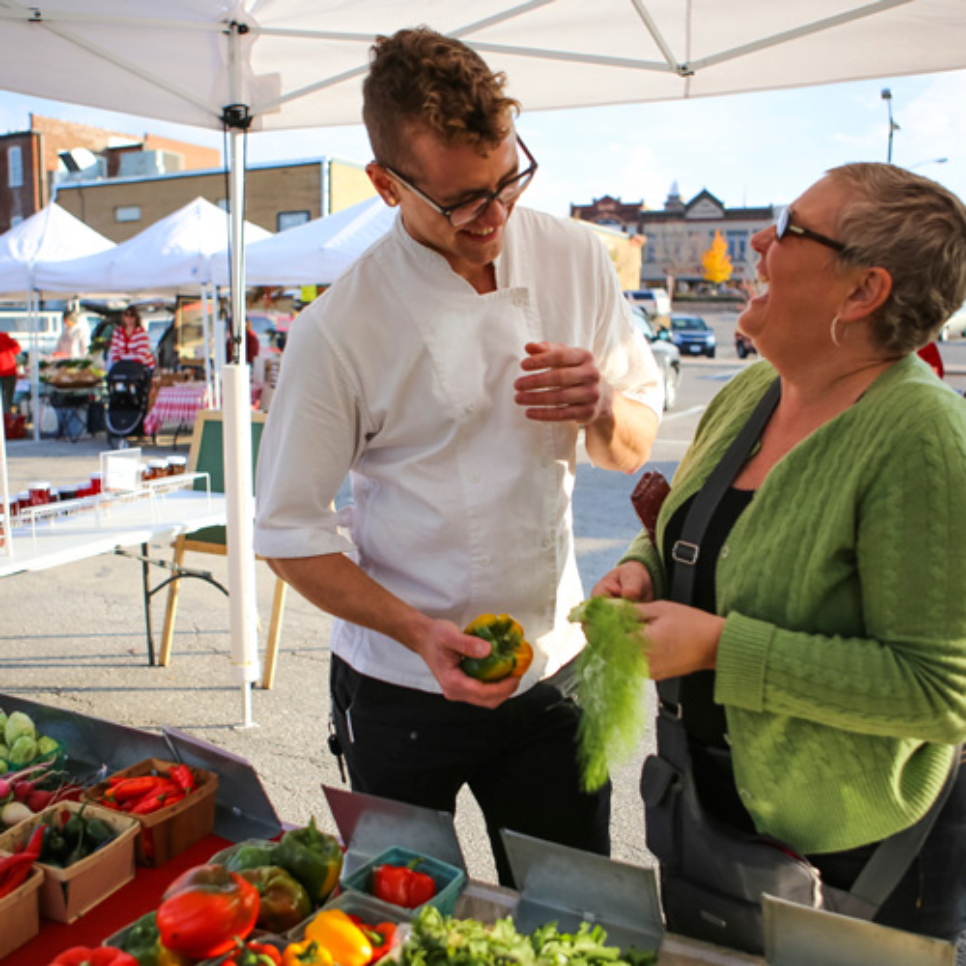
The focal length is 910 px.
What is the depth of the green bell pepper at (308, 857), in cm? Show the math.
Opposite edges: (285, 833), (335, 889)
Actual size ≈ 13.9 cm
Apparent size = √((335 - 285)² + (889 - 833)²) = 75 px
Distance = focal length × actual size / apparent size = 910 × 13.9 / 75 = 168.7 cm
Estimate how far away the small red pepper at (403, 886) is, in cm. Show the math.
Opposite edges: (371, 881), (436, 892)
Actual size ≈ 11.8 cm
Apparent size = √((436 - 371)² + (892 - 881)²) = 66 px
Distance = focal length × actual size / apparent size = 910 × 11.8 / 66 = 162.7 cm
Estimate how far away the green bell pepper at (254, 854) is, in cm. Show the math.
Opposite edges: (224, 856), (278, 843)
Actual size ≈ 10.4 cm
Apparent size = √((278 - 224)² + (856 - 843)²) = 56 px
Distance = focal length × actual size / apparent size = 910 × 10.4 / 56 = 169.0 cm
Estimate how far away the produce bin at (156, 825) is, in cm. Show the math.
Opposite edges: (85, 794), (213, 832)
Actual size ≈ 28.3 cm
Apparent size = √((213 - 85)² + (832 - 794)²) = 134 px
Distance = focal length × actual size / apparent size = 910 × 28.3 / 134 = 192.2 cm
